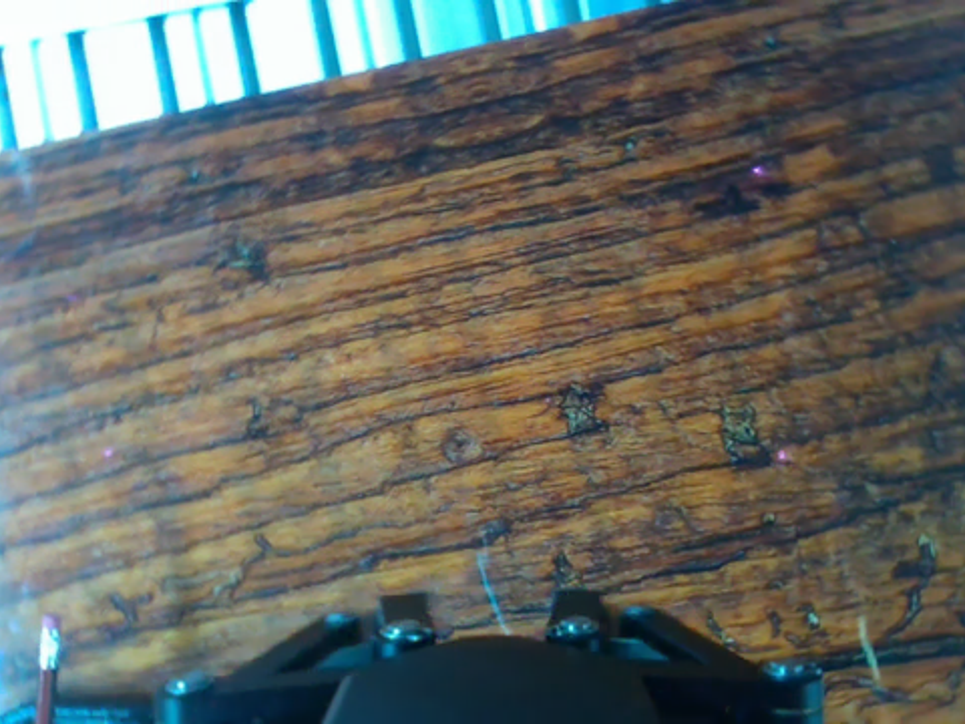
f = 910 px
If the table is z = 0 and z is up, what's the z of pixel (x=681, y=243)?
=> 0.0 inches.
